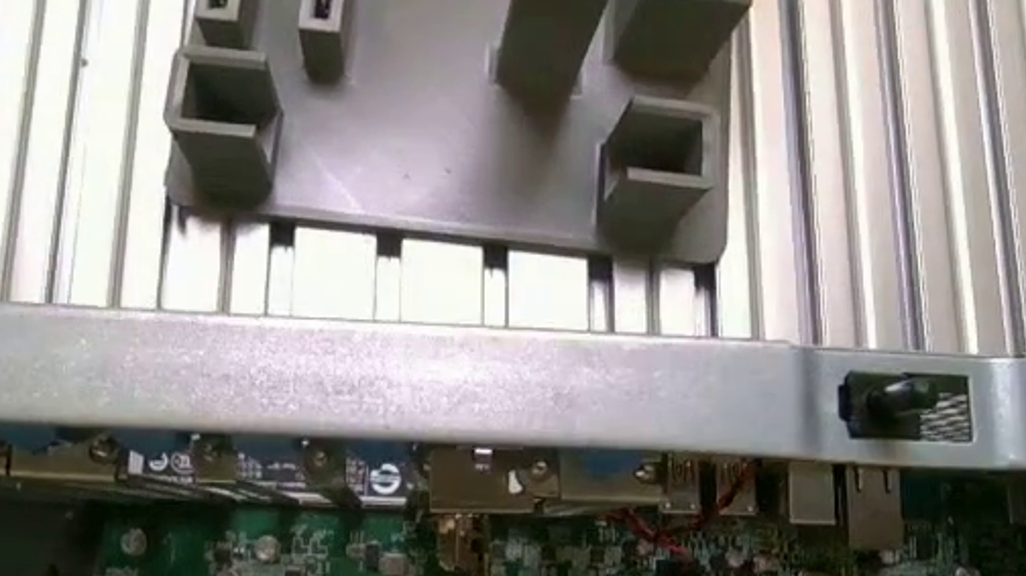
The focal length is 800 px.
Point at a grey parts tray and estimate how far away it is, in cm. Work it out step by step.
Pixel: (404, 139)
Edges: (193, 32), (728, 86)
Span in the image = √((728 − 193)² + (86 − 32)²) = 538 px
Physical span ≈ 20.4 cm
Distance from the camera = focal length × physical span / span in the image = 800 × 20.4 / 538 = 30.3 cm
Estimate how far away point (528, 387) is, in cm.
11.0
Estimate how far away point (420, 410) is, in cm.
10.9
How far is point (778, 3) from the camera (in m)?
0.33
